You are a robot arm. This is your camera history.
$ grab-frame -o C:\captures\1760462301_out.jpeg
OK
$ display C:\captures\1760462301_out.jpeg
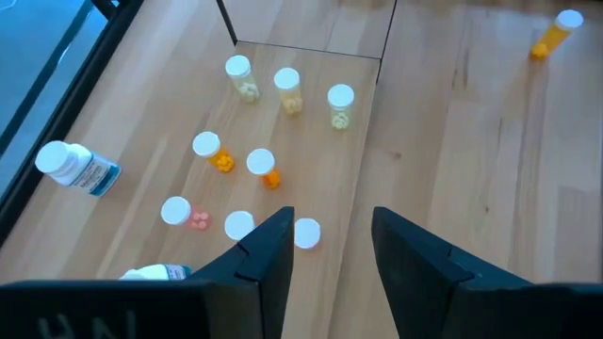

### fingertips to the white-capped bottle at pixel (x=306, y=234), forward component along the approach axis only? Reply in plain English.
5.4 in or so.

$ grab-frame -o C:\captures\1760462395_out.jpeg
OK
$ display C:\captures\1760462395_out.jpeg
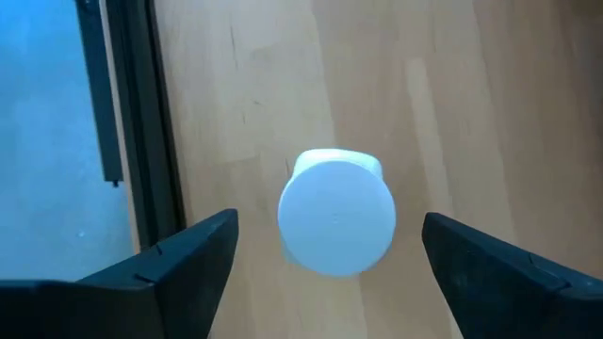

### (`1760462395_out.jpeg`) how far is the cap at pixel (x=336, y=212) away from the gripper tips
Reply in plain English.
0.5 in in a straight line.

